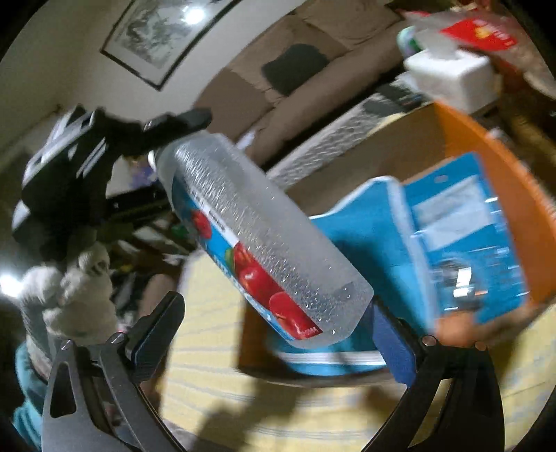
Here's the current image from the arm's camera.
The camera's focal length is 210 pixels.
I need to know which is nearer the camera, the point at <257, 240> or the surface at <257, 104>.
point at <257, 240>

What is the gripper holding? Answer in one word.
Container

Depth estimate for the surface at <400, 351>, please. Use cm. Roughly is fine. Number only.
7

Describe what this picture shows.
A black gripper holds a clear plastic container with red pictures on its label above an open cardboard box with blue packages inside, with a brown sofa in the background.

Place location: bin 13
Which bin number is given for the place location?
The place location is bin 13.

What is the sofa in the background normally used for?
It is normally used for sitting or lounging on.

